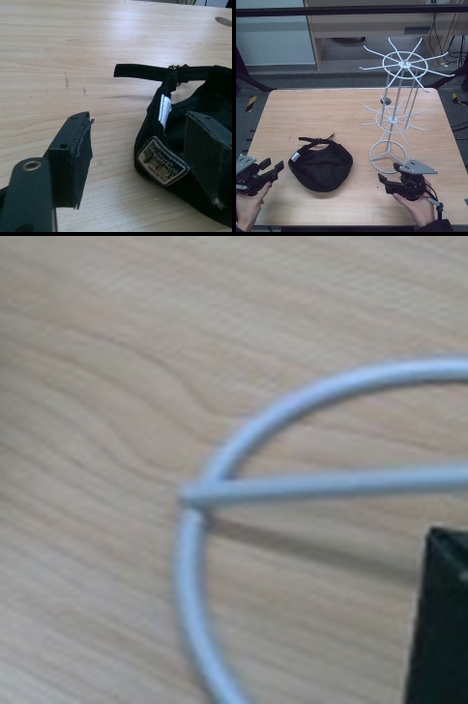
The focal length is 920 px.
**Quick one: depth of pixel column 360, row 406 (cm)?**
approx. 24.5cm

**If you measured straight from pixel column 229, row 369 to pixel column 352, row 289 with a ruler, what would you get (cm)?**
approx. 5.0cm

**For this image, is pixel column 352, row 289 less than 50cm away from the camera? True or false?**
true

**Is pixel column 297, row 533 nearer to the point the photo was taken from than pixel column 111, row 356? True or false?**
true

**Does pixel column 234, row 646 sit beyond the 10cm mark from the camera? True or false?**
true

